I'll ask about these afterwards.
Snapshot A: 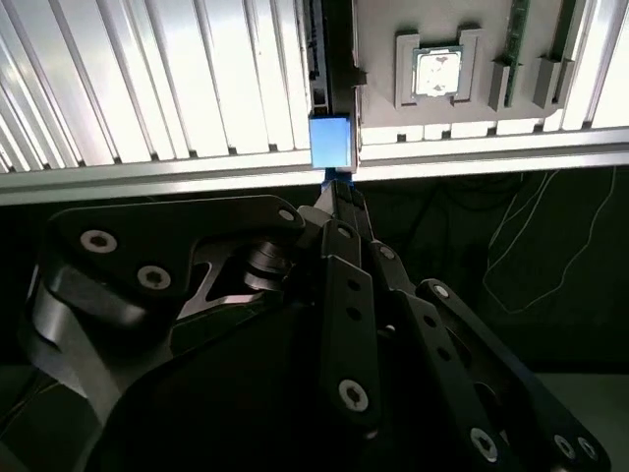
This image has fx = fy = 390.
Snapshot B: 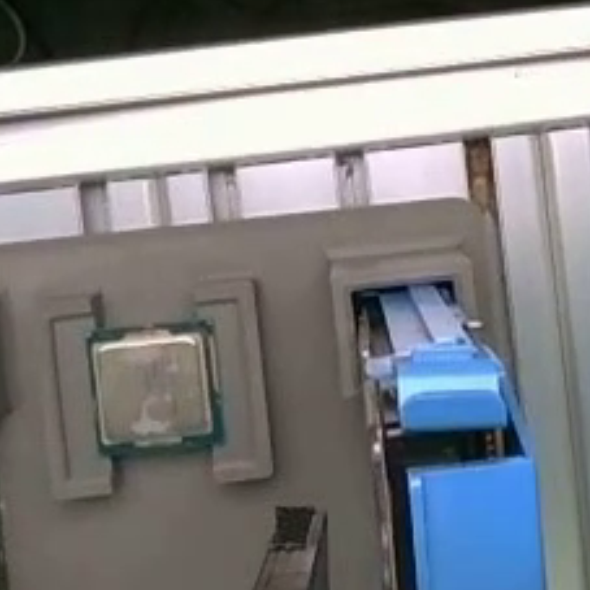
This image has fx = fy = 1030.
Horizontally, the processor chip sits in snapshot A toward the right.
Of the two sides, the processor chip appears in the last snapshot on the left.
